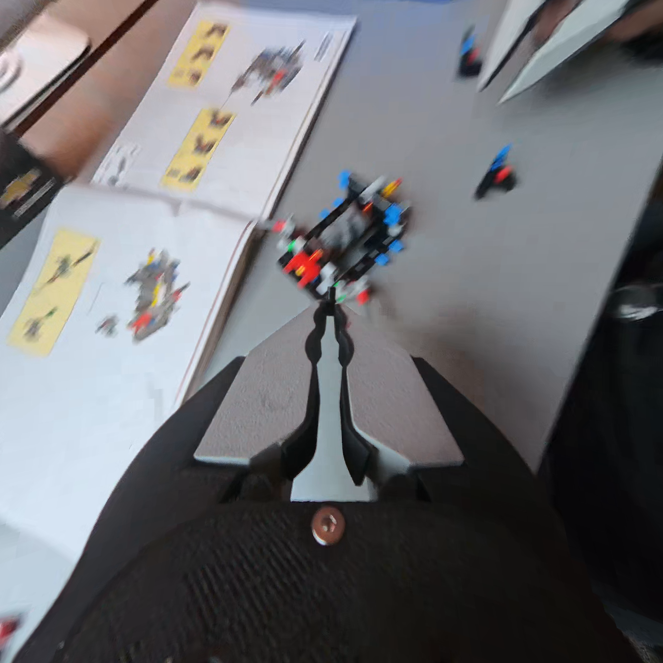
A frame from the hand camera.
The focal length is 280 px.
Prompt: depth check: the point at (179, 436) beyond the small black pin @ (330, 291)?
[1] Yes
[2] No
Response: 2

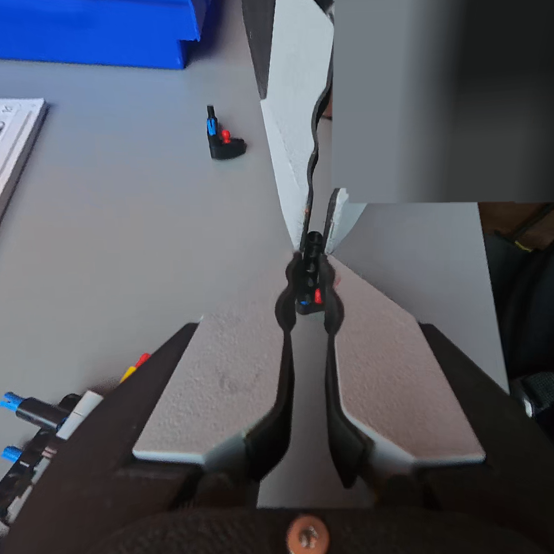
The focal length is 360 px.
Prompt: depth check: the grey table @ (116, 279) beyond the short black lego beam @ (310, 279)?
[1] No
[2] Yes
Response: 2

